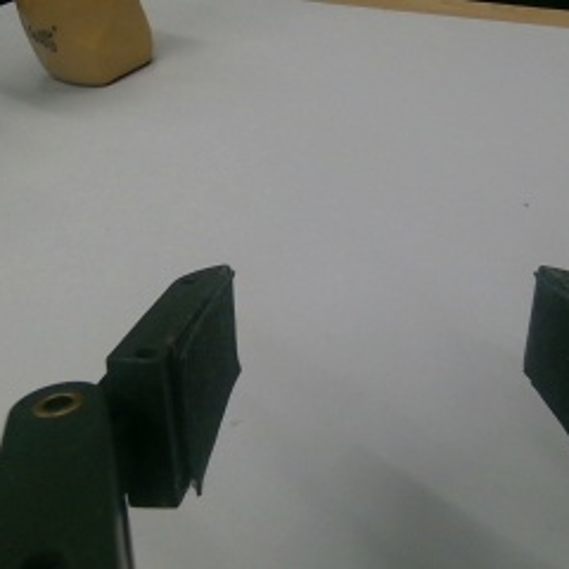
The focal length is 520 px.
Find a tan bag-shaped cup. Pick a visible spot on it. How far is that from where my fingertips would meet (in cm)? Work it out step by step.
Where the fingertips would meet: pixel (378, 314), depth ~ 11.2 cm
Tan bag-shaped cup: pixel (88, 34), depth ~ 32.4 cm
Ahead = object depth - fingertip depth = 32.4 - 11.2 = 21.2 cm
Right of the fingertips ~ -16.6 cm
Down from the fingertips ~ -16.5 cm
Distance = sqrt(ahead**2 + right**2 + down**2) = sqrt(21.2**2 + (-16.6)**2 + (-16.5)**2) = 31.6 cm
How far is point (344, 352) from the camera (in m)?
0.163
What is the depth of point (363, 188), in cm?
22.6
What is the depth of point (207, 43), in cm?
38.1
